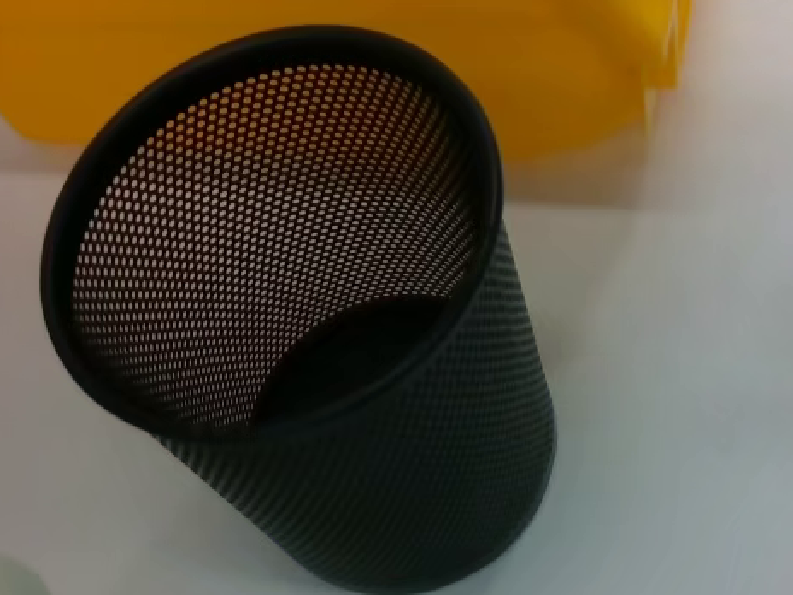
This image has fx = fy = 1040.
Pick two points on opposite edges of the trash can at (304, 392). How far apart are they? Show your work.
Physical size: about 12.2 cm
Endpoints: (231, 45), (346, 587)
Size in the image = sqrt((346 - 231)^2 + (587 - 45)^2) = 554 px
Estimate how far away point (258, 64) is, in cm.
20.2
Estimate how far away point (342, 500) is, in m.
0.192
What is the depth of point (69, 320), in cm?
18.6
